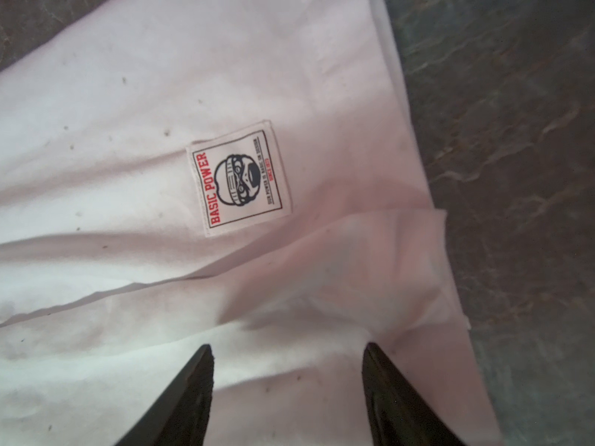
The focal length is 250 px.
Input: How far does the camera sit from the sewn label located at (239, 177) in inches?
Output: From the lens, the sewn label located at (239, 177) is about 4.3 inches away.
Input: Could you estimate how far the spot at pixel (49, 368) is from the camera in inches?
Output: Relative to the camera, the spot at pixel (49, 368) sits at a depth of 4.8 inches.
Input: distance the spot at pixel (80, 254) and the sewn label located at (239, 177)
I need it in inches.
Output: The actual distance between the spot at pixel (80, 254) and the sewn label located at (239, 177) is close to 3.3 inches.
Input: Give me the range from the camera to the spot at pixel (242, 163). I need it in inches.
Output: The spot at pixel (242, 163) has a depth from the camera of 4.3 inches.
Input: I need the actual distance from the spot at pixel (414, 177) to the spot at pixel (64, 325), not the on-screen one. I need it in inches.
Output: The distance separating the spot at pixel (414, 177) and the spot at pixel (64, 325) is roughly 7.0 inches.
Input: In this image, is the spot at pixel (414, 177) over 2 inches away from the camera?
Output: yep
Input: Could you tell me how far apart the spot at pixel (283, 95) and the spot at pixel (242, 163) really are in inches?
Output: The Euclidean distance from the spot at pixel (283, 95) to the spot at pixel (242, 163) measures 1.3 inches.
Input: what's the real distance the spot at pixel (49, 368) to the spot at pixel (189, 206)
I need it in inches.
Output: The 3D distance between the spot at pixel (49, 368) and the spot at pixel (189, 206) comes to 4.3 inches.
